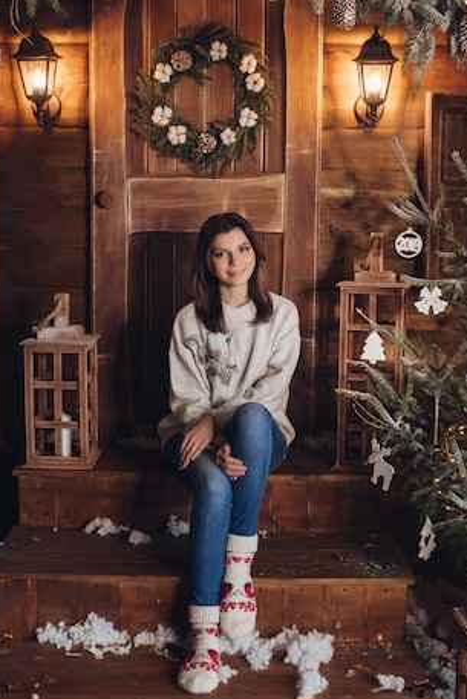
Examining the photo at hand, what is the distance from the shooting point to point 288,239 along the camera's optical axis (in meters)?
4.50

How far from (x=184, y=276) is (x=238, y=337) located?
92 centimetres

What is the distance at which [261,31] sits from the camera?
14.5ft

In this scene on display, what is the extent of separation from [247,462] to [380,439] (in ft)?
1.95

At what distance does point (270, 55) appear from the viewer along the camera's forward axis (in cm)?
444

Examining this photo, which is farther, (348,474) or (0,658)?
(348,474)

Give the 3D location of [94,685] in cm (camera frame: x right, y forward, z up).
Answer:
(-49, 321, -118)

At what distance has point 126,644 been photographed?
3.49 m

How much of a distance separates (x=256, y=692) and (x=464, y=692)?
743 millimetres

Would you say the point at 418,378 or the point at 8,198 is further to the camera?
the point at 8,198

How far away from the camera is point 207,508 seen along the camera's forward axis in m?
3.30

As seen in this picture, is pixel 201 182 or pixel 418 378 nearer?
pixel 418 378

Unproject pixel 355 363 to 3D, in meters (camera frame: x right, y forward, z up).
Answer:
(0.51, 3.74, -0.06)

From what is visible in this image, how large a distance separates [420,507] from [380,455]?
0.25m

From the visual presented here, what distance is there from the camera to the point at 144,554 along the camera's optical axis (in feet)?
12.3

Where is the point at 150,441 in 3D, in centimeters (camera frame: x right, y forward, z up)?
(-42, 458, -46)

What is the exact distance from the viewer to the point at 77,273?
4618mm

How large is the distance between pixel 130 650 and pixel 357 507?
3.90ft

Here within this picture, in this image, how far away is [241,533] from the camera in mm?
3405

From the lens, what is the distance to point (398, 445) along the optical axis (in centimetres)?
348

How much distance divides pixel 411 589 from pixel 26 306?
2359mm
